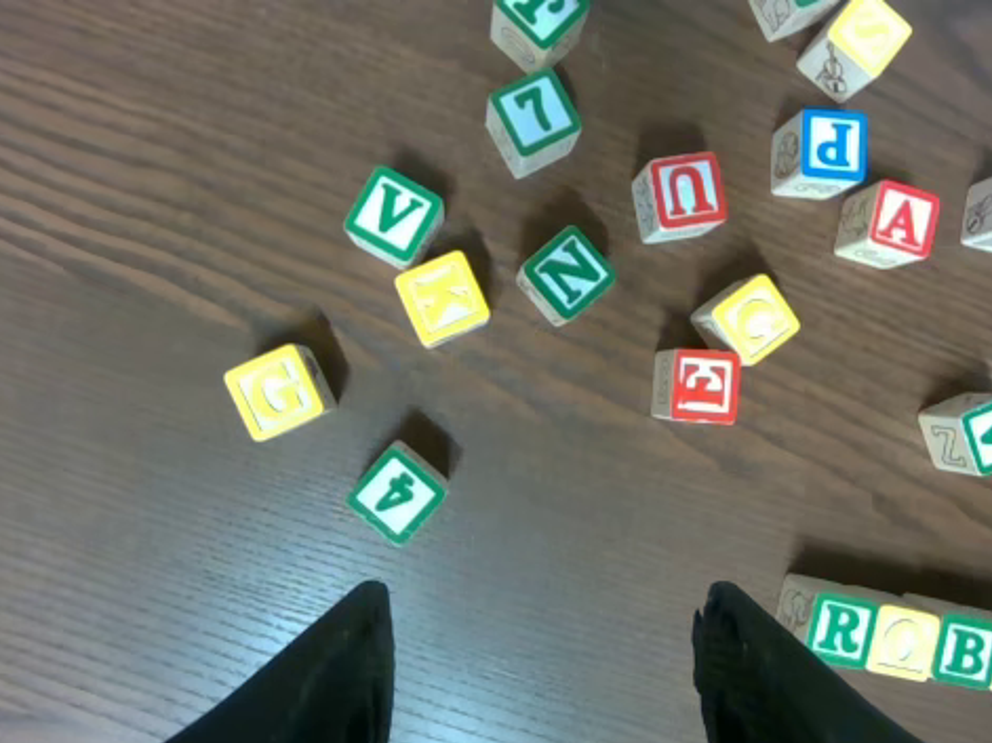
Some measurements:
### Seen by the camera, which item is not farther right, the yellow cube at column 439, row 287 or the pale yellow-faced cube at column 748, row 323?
The yellow cube.

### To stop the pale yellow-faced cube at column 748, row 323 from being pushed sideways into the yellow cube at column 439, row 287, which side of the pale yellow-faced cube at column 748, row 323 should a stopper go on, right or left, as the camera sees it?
Left.

